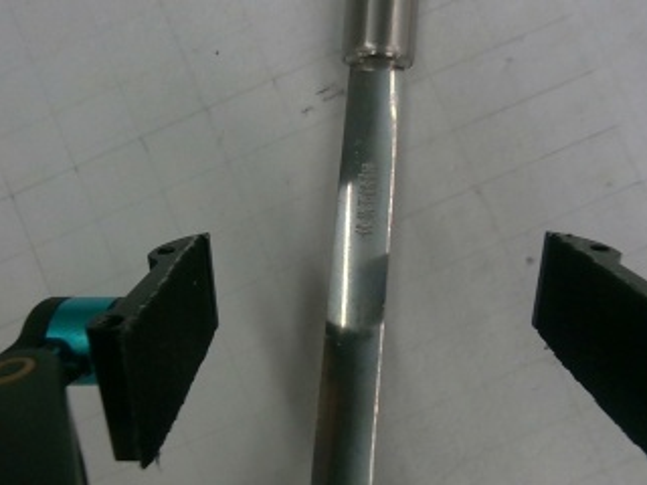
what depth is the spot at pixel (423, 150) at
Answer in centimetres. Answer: about 14 cm
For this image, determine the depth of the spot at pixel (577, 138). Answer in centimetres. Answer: about 14 cm
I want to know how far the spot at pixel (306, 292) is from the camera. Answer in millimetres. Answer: about 141 mm
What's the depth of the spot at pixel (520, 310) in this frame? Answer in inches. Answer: about 5 in
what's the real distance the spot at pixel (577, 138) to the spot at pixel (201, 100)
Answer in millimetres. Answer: about 122 mm
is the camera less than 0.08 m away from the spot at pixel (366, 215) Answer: no
